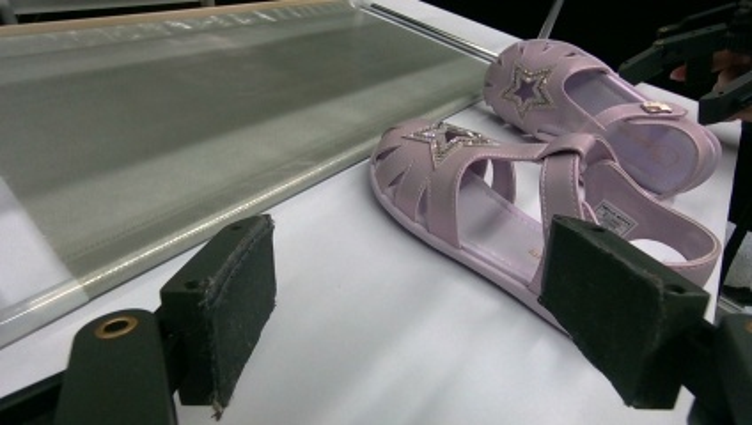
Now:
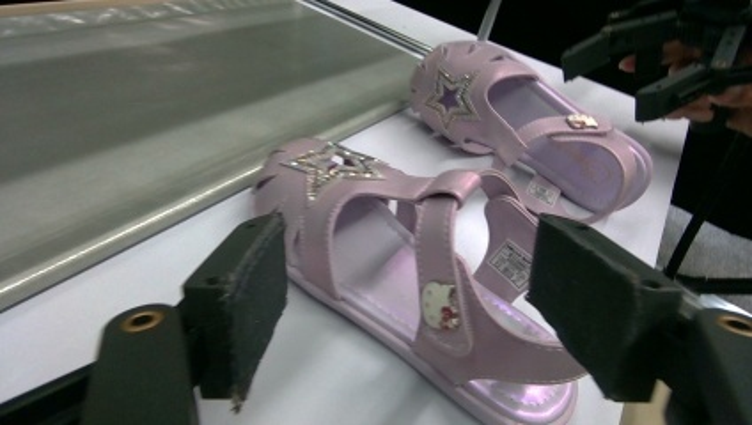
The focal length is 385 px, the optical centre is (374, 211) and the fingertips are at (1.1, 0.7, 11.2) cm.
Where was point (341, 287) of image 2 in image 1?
[461, 238]
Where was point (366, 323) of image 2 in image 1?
[484, 267]
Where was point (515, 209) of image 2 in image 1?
[615, 172]
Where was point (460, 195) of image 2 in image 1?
[582, 151]
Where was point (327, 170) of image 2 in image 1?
[446, 141]
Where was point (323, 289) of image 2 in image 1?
[445, 240]
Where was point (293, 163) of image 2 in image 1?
[414, 136]
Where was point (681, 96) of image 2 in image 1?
[742, 100]
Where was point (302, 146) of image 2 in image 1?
[415, 124]
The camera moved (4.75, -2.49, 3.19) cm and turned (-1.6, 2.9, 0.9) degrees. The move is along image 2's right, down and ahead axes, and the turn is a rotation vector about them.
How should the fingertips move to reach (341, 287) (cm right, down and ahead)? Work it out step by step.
Match in image 1: (461, 238)
Lens distortion: small
With the camera's turn undone = (461, 238) rotated by (1.6, -2.9, -0.9) degrees = (441, 226)
Disparity in x = 441 − 341 = 100 px
Pixels from centre = 441 − 374 = 67 px
Depth = (focal length × move right − pixels from centre × move ahead) ÷ disparity = (385 × 4.75 − 67 × 3.19) ÷ 100 = (1828.75 − 213.73) ÷ 100 = 1615.02 ÷ 100 = 16.2 cm
Right of the camera = (x − centre x) × depth ÷ focal length = (341 − 374) × 16.2 ÷ 385 = -1.4 cm
Down from the camera = (y − centre y) × depth ÷ focal length = (287 − 211) × 16.2 ÷ 385 = 3.2 cm
Offset = (right, down, depth) − fingertips = (-1.4, 3.2, 16.2) − (1.1, 0.7, 11.2) = (-2.5, 2.5, 5.0) cm
Would closing now pinch that exact spot? no
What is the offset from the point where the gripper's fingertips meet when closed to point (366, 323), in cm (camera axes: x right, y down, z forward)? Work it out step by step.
Match in image 1: (484, 267)
Lens distortion: small
With the camera's turn undone = (484, 267) rotated by (1.6, -2.9, -0.9) degrees = (464, 254)
Disparity in x = 464 − 366 = 98 px
Pixels from centre = 464 − 374 = 90 px
Depth = (focal length × move right − pixels from centre × move ahead) ÷ disparity = (385 × 4.75 − 90 × 3.19) ÷ 98 = (1828.75 − 287.1) ÷ 98 = 1541.65 ÷ 98 = 15.7 cm
Right of the camera = (x − centre x) × depth ÷ focal length = (366 − 374) × 15.7 ÷ 385 = -0.3 cm
Down from the camera = (y − centre y) × depth ÷ focal length = (323 − 211) × 15.7 ÷ 385 = 4.6 cm
Offset = (right, down, depth) − fingertips = (-0.3, 4.6, 15.7) − (1.1, 0.7, 11.2) = (-1.4, 3.9, 4.5) cm
Would closing now pinch that exact spot? no
